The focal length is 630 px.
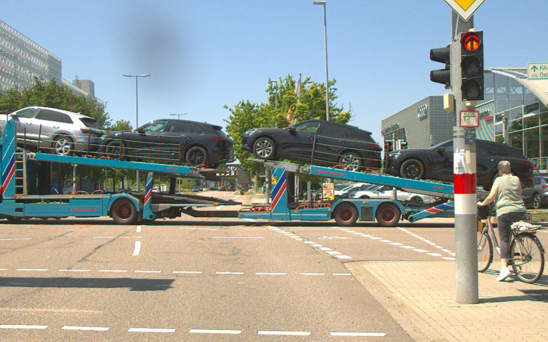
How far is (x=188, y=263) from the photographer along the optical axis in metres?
11.4

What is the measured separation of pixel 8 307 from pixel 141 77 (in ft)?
154

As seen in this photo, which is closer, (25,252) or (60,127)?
(25,252)

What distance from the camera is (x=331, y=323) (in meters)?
6.77

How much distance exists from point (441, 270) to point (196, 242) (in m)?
6.65

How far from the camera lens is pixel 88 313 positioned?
7003mm

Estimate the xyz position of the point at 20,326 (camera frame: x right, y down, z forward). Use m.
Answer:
(-2.55, 1.49, 6.33)

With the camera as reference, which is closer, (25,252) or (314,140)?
(25,252)

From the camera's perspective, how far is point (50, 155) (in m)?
22.0

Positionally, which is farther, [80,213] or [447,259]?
[80,213]

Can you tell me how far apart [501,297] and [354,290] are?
1.92m

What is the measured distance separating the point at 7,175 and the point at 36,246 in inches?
357

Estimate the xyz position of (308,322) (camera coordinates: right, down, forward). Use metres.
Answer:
(0.37, 1.56, 6.79)

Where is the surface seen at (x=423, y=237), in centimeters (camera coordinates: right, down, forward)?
(388, 166, 1639)

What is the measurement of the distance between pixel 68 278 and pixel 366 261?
5403 millimetres

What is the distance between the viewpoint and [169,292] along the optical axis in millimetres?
8466

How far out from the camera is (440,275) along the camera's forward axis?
996 centimetres

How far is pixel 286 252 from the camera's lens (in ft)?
43.4

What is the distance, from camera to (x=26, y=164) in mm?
22251

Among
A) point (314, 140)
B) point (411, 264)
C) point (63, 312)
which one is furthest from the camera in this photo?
point (314, 140)

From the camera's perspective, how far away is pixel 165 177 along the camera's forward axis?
70.3 feet

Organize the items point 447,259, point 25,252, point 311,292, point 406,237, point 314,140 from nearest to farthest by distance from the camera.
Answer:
point 311,292, point 447,259, point 25,252, point 406,237, point 314,140

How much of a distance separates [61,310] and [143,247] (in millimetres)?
6922
